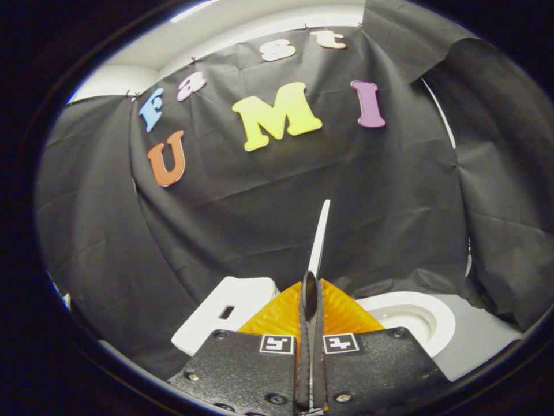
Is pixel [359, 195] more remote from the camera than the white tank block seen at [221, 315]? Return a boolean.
true
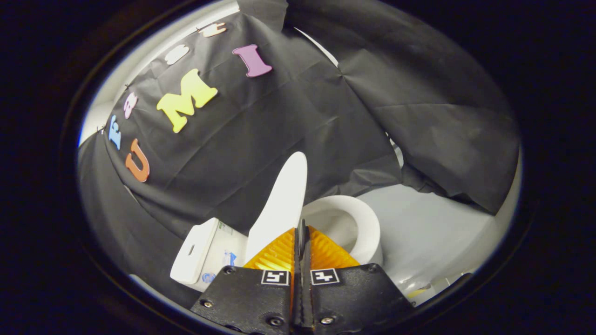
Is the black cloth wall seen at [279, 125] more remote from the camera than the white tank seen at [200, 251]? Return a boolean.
true
